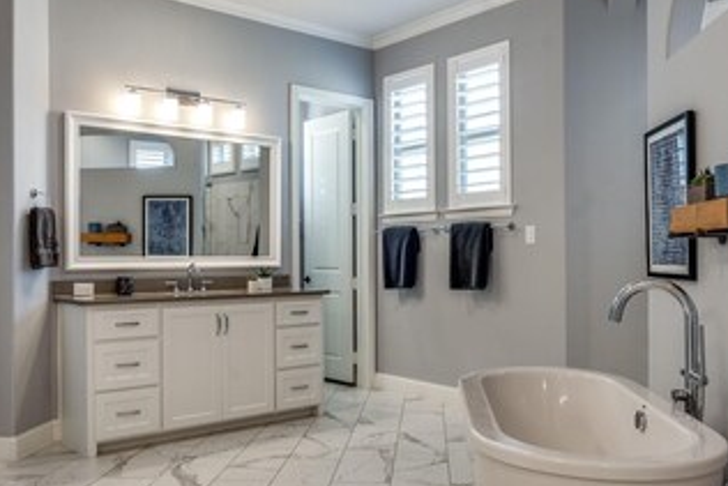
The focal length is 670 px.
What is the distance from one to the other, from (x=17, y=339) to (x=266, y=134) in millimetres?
2171

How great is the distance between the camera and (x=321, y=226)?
18.8 ft

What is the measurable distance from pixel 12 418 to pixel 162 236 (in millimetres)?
1394

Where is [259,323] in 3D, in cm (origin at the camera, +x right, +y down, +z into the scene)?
(-66, 52, 433)

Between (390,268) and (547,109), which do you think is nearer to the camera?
(547,109)

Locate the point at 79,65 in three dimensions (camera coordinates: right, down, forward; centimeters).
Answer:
(-172, -108, 419)

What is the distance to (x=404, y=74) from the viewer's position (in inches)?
209

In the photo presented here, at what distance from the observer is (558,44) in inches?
169

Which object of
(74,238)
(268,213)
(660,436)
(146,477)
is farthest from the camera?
(268,213)

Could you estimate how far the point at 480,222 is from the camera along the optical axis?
4.66 meters

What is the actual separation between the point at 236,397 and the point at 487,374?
191cm

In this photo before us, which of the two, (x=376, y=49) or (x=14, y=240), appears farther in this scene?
(x=376, y=49)

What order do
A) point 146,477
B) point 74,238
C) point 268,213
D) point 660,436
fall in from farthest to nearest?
1. point 268,213
2. point 74,238
3. point 146,477
4. point 660,436

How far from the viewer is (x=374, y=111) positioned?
551cm

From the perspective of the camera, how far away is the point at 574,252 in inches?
167

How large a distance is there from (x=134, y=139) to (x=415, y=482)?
276cm

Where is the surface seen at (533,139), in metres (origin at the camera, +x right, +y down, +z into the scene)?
(1.13, -0.69, 4.44)

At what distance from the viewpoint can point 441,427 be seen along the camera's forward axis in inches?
167

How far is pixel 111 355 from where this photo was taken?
12.4 ft

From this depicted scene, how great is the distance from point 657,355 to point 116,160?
336cm

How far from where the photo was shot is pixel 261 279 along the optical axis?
15.8ft

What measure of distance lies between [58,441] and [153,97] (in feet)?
7.17

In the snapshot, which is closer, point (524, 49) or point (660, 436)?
point (660, 436)
